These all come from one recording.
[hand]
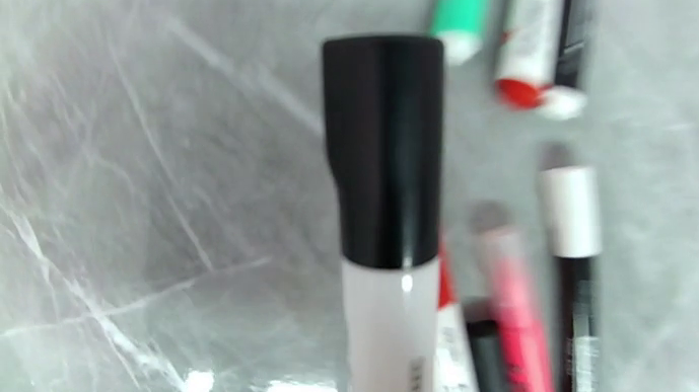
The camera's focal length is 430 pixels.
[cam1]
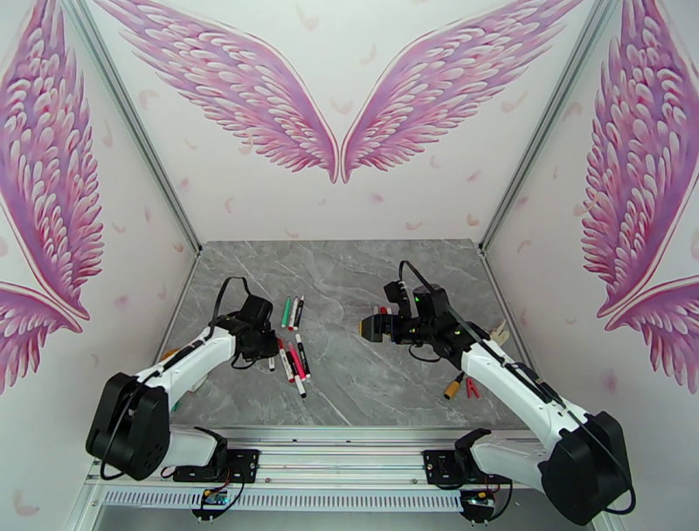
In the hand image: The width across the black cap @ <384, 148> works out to 14 millimeters.
